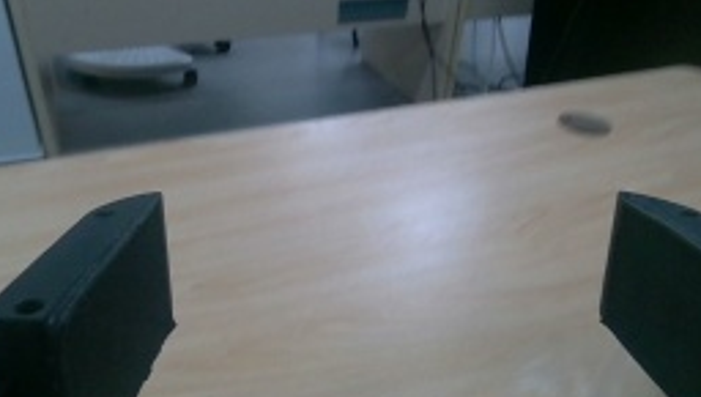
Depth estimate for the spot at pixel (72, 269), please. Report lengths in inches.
It's roughly 2.8in from the lens.
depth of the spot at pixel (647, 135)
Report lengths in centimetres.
55.3cm or so.
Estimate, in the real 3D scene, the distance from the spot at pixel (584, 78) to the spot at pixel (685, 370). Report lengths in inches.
Close to 64.9in.
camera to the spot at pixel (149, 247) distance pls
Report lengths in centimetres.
Maybe 8.7cm.
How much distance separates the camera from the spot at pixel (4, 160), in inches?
Looks like 54.5in.
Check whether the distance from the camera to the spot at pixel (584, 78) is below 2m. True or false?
True.
